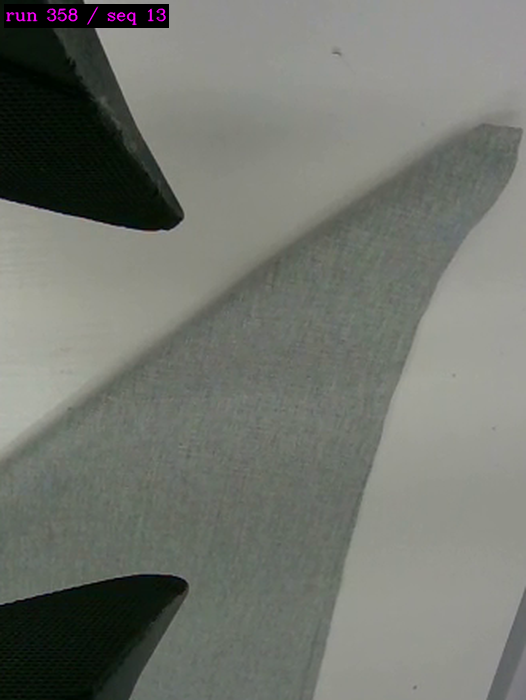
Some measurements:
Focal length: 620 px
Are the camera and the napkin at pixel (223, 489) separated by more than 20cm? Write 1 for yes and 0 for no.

1

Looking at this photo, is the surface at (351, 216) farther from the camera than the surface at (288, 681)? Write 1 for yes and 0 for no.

0

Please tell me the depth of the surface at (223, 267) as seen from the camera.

34.0cm.

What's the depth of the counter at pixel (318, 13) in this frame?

30.2cm.

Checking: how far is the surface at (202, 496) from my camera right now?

39.5cm.

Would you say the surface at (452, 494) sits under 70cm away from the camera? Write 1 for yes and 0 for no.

1

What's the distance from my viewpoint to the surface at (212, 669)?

46.2cm.

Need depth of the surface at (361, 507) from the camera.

42.7cm.

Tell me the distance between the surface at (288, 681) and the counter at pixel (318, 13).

46.4cm.

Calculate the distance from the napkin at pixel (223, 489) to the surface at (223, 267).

14.5cm.

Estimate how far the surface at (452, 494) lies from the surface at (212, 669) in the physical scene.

22.7cm.

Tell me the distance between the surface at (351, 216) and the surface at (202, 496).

19.4cm.

